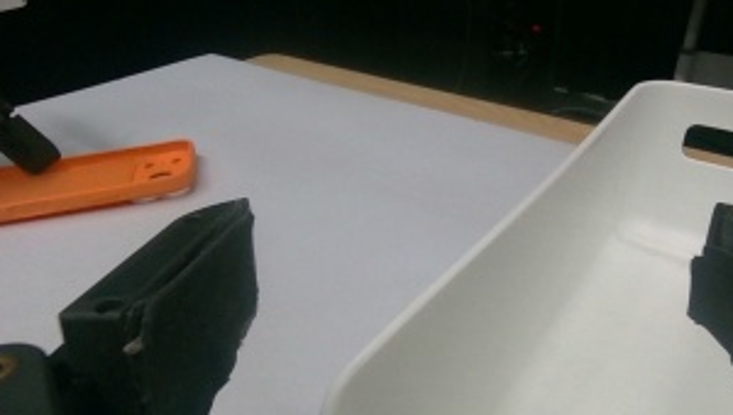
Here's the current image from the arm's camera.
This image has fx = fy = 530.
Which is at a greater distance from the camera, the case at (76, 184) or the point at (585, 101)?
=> That would be the point at (585, 101).
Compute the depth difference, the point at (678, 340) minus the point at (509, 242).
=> Roughly 6.3 cm farther from the camera.
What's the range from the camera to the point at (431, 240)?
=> I'd estimate 32.8 cm.
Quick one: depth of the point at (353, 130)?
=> It's roughly 47.8 cm from the lens.
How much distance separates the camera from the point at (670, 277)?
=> 27.9 cm from the camera.
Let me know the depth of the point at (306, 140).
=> It's roughly 46.6 cm from the lens.
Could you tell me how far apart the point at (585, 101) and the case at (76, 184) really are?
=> The distance is about 208.0 cm.
